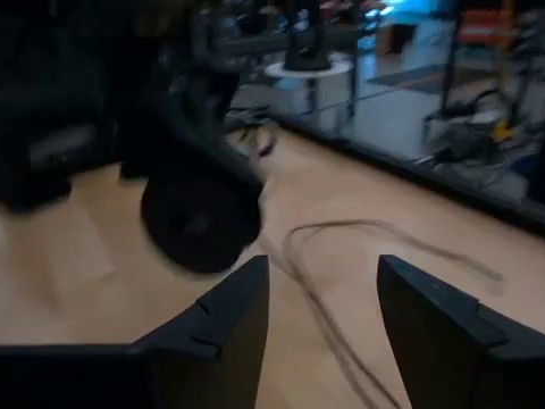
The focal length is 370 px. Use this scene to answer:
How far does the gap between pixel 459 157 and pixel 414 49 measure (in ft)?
9.91

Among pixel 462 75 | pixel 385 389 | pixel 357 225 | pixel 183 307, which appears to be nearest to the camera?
pixel 385 389

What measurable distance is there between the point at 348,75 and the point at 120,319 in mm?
3042

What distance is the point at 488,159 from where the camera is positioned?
208.8 cm

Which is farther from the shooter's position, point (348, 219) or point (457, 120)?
point (457, 120)

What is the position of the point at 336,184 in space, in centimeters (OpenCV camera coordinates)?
(7.4, -2.3, 42.0)

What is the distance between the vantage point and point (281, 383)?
21.1 cm

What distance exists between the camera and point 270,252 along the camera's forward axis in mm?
317

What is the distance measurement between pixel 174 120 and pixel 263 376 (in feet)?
0.52

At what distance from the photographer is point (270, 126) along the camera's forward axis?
55.1 cm

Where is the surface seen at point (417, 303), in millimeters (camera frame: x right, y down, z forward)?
(31, 21, 77)

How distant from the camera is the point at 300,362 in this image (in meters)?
0.22

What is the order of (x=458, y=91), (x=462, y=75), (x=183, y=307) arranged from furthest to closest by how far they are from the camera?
(x=462, y=75)
(x=458, y=91)
(x=183, y=307)

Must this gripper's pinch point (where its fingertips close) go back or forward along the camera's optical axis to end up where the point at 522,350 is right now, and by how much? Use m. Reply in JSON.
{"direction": "back", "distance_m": 0.054}

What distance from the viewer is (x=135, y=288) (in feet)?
0.94

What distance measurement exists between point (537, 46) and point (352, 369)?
2.81 meters

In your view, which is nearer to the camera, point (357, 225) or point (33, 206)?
point (33, 206)

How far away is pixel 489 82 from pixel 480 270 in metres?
3.45

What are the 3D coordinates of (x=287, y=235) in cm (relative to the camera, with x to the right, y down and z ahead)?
(1.4, 2.9, 33.7)

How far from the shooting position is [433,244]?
12.36 inches

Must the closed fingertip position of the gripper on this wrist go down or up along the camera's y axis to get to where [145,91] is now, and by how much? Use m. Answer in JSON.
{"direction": "up", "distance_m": 0.084}

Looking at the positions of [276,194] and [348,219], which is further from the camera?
[276,194]

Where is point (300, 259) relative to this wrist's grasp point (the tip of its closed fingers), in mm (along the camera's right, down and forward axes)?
(8, 27, 199)

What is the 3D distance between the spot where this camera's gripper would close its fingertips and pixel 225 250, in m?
0.13

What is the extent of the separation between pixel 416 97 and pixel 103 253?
3.50 meters

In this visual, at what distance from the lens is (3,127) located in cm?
15.8

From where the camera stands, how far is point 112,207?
399 millimetres
